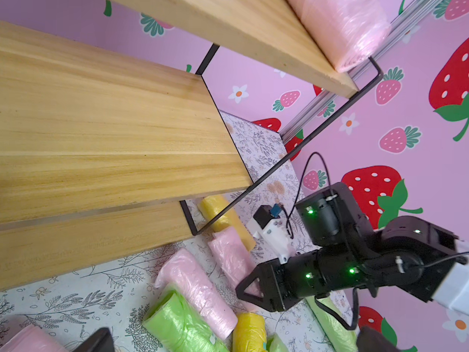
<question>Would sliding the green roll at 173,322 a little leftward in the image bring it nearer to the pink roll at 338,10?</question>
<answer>No</answer>
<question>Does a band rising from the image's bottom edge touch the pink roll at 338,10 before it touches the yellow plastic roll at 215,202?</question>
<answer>No</answer>
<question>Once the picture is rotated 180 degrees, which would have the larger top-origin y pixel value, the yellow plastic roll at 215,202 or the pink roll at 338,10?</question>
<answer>The pink roll</answer>
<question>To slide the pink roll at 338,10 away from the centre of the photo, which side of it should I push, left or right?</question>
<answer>Left</answer>
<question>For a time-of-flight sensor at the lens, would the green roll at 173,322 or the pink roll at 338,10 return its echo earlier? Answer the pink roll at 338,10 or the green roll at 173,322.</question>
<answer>The pink roll</answer>
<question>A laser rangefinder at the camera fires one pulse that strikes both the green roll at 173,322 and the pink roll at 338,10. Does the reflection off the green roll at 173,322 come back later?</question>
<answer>Yes</answer>
